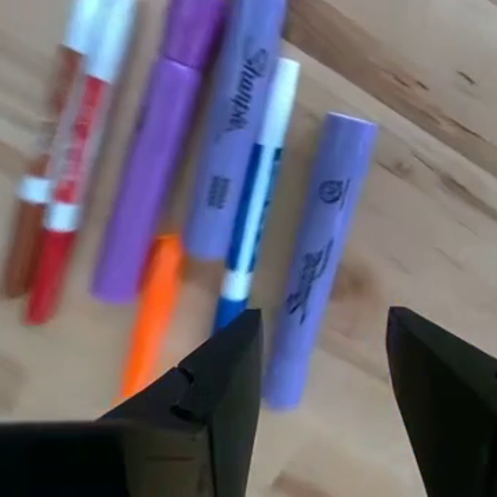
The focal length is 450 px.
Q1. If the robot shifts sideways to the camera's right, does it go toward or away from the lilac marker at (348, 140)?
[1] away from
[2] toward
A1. 2

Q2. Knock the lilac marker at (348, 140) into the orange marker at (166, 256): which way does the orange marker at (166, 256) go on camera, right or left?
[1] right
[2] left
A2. 2

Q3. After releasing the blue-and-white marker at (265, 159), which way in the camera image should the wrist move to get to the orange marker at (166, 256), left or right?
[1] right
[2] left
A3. 2

